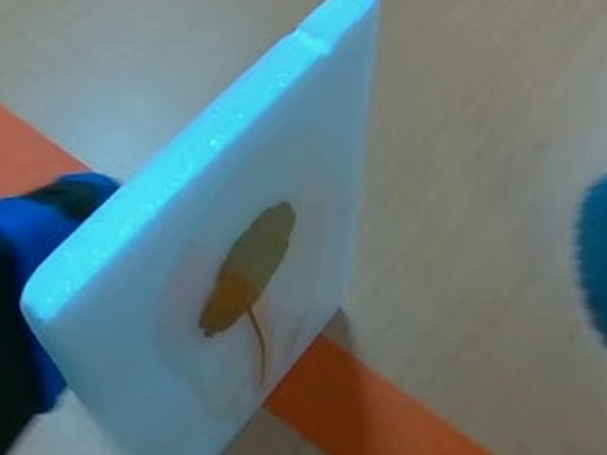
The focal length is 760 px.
The simple-leaf card located at (231, 271) is at a depth of 103 millimeters.
The range from the camera to pixel (16, 379) is 98 millimeters.
Looking through the camera, pixel (239, 100) is about 86 millimeters away.
The actual distance between the simple-leaf card located at (231, 271) and pixel (502, 239) is close to 95 millimeters.
